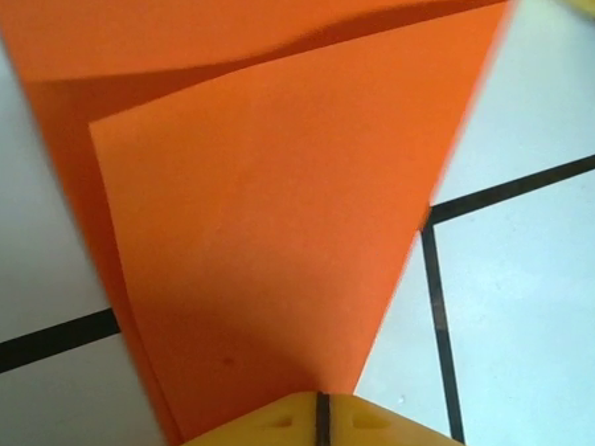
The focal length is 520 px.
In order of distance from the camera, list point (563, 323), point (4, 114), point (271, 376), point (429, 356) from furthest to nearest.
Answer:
point (563, 323)
point (429, 356)
point (271, 376)
point (4, 114)

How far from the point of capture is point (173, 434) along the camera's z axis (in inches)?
3.29

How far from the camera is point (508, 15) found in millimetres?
119

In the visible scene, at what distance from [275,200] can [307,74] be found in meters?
0.023

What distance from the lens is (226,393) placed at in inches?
3.42

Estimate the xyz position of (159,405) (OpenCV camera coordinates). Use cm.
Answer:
(-2.2, 2.9, 8.2)

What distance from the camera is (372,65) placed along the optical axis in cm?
9.9

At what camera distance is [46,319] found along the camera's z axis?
0.241 ft

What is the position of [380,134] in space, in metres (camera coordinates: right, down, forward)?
(0.016, -0.017, 0.099)

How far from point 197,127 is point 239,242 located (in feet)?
0.063

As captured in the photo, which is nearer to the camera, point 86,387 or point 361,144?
point 86,387

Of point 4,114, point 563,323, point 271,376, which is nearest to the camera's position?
point 4,114

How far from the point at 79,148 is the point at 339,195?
4.3 cm

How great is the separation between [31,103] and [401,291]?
7.3 cm

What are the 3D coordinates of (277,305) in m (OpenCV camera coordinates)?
(-0.003, 0.014, 0.089)

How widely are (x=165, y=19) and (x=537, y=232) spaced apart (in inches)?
3.90

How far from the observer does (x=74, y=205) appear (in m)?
0.074

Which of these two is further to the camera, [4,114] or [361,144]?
[361,144]

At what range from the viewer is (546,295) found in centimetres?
13.1

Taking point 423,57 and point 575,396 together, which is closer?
point 423,57

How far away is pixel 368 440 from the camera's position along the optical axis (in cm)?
7.3

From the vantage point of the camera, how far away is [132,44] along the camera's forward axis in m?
0.077
